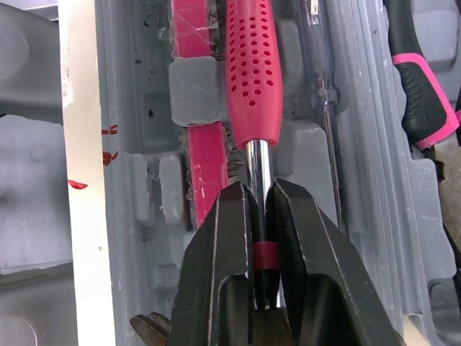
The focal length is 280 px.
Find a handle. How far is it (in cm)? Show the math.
Position in the image: (429, 120)
Opposite edges: (389, 21), (437, 141)
Size in the image = √((437 - 389)² + (141 - 21)²) = 129 px
Actual size ≈ 5.8 cm
Depth = focal length × actual size / size in the image = 280 × 5.8 / 129 = 12.6 cm
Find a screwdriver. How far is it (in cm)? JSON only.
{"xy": [253, 72], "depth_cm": 10.5}
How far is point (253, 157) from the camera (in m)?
0.096
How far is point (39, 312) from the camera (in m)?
0.230
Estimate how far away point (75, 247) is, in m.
0.144
